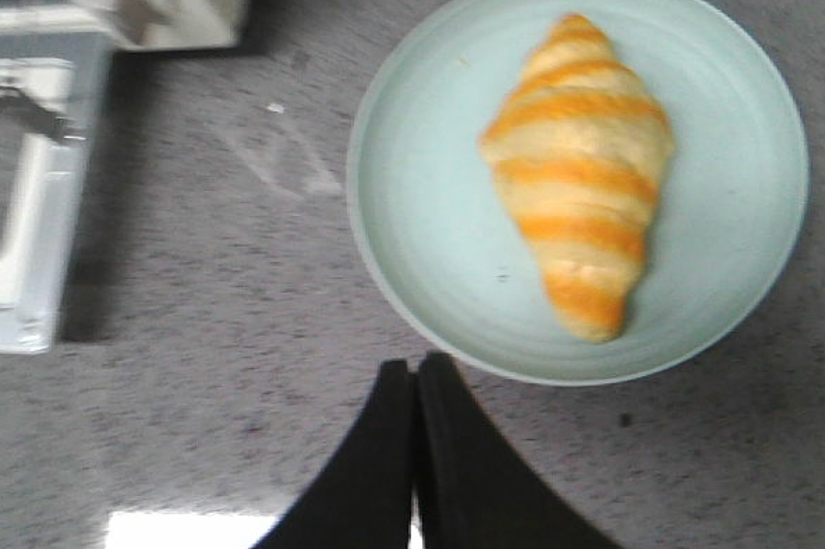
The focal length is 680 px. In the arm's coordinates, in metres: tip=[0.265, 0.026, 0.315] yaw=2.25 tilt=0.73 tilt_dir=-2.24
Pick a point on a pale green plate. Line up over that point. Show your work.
Pale green plate: at (445, 252)
Where the gripper would land: (513, 444)
Offset right in the image ≈ -0.026 m
Offset up in the image ≈ 0.089 m
Image right, in the arm's axes = (cos(yaw), sin(yaw)) = (cos(2.25), sin(2.25)) = (-0.628, 0.778)
Image up, in the arm's axes = (-sin(yaw), cos(yaw)) = (-0.778, -0.628)
Move = offset right × image right + offset up × image up = -0.026 × (-0.628, 0.778) + 0.089 × (-0.778, -0.628) = (-0.053, -0.076) m
Goal = tip + move = (0.265, 0.026) + (-0.053, -0.076) = (0.212, -0.050) m
Length of the move = √((-0.053)² + (-0.076)²) = 0.093 m
Lined up before moving (within 0.02 m)? 0.093 ≥ 0.02, so no
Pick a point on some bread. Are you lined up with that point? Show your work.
Bread: at (577, 141)
Where the gripper would land: (513, 444)
Offset right in the image ≈ 0.040 m
Offset up in the image ≈ 0.119 m
Image right, in the arm's axes = (cos(yaw), sin(yaw)) = (cos(2.25), sin(2.25)) = (-0.628, 0.778)
Image up, in the arm's axes = (-sin(yaw), cos(yaw)) = (-0.778, -0.628)
Move = offset right × image right + offset up × image up = 0.040 × (-0.628, 0.778) + 0.119 × (-0.778, -0.628) = (-0.118, -0.044) m
Goal = tip + move = (0.265, 0.026) + (-0.118, -0.044) = (0.147, -0.018) m
Length of the move = √((-0.118)² + (-0.044)²) = 0.126 m
Lined up (within 0.02 m)? 0.126 ≥ 0.02, so no
